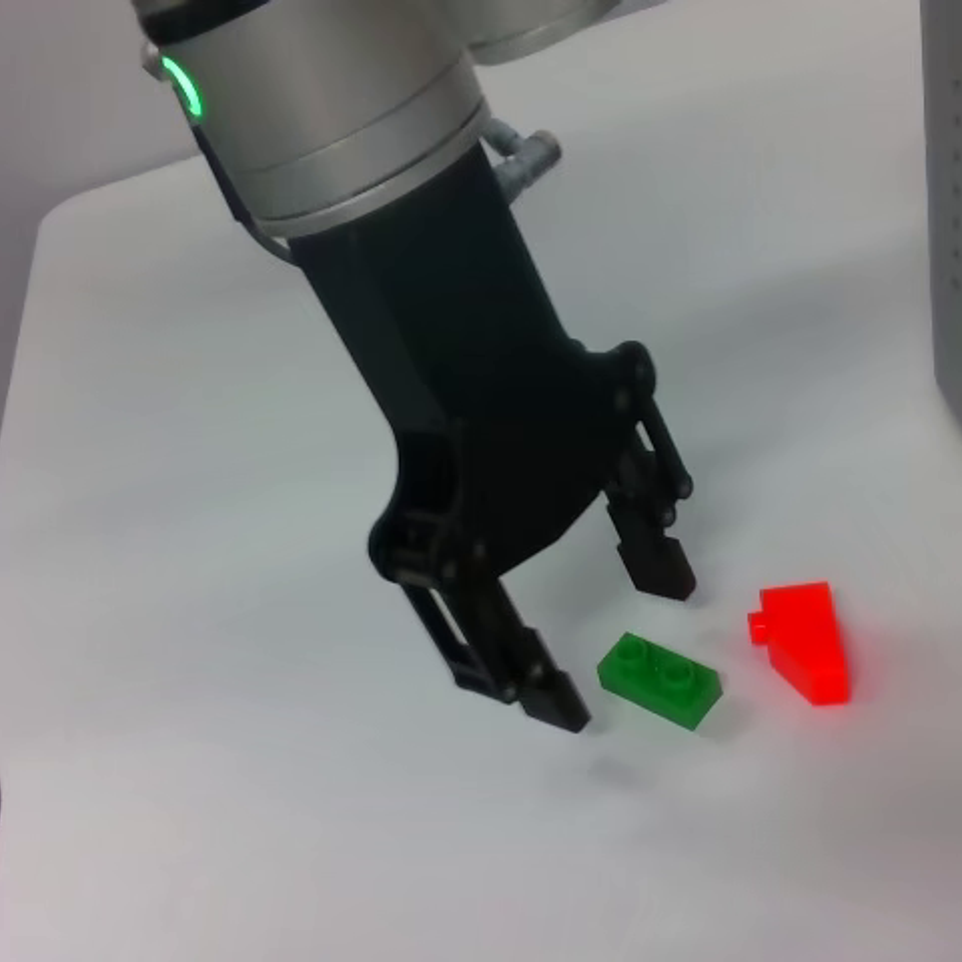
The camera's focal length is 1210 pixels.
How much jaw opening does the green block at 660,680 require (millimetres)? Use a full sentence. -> To fit around the green block at 660,680, the fingers should spread 17 mm.
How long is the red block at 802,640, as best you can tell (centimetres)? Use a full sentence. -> The length of the red block at 802,640 is about 3.3 cm.
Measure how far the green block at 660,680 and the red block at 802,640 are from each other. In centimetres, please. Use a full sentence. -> As the crow flies, the green block at 660,680 to the red block at 802,640 is 4.0 cm.
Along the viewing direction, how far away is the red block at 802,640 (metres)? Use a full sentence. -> From the lens, the red block at 802,640 is about 0.327 m away.
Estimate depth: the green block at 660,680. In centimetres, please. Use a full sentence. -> The range from the camera to the green block at 660,680 is 33.5 cm.
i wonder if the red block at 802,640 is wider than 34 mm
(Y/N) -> N
